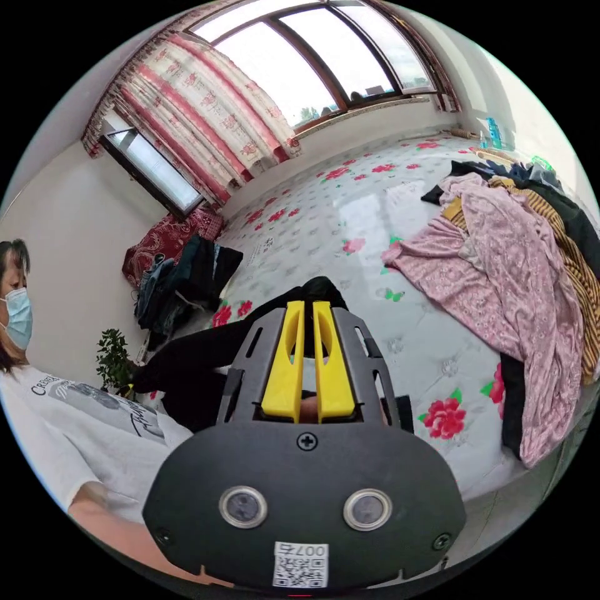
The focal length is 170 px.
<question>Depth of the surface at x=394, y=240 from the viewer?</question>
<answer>0.451 metres or so.</answer>
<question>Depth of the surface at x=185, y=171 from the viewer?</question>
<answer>1.129 metres or so.</answer>
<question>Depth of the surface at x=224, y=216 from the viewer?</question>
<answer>1.609 metres or so.</answer>
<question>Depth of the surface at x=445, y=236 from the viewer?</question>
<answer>0.354 metres or so.</answer>
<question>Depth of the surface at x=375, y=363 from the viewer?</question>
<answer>0.073 metres or so.</answer>
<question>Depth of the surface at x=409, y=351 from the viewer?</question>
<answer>0.290 metres or so.</answer>
